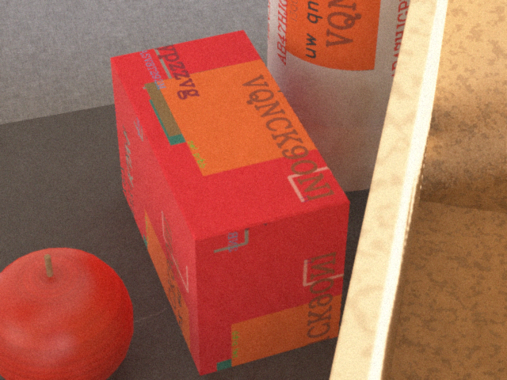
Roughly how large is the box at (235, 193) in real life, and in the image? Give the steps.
Actual size ≈ 14.4 cm
Endpoints: (173, 44), (299, 347)
Apparent size = √((299 - 173)² + (347 - 44)²) = 328 px
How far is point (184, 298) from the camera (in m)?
0.48
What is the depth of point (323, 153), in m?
0.56
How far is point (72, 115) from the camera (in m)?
0.61
